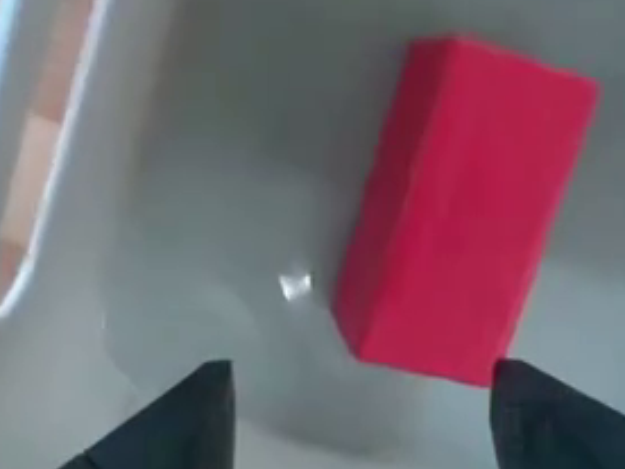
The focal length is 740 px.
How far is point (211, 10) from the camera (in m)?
0.15
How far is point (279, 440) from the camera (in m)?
0.18
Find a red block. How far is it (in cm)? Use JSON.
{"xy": [481, 139], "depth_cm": 13.5}
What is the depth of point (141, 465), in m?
0.07
